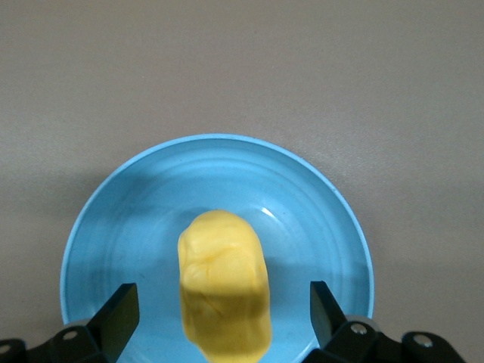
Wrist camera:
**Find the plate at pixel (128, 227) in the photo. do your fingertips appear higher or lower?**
lower

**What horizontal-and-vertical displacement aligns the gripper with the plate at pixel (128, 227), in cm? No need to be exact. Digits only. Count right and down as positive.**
[-7, -3]

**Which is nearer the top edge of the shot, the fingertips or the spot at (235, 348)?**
the fingertips

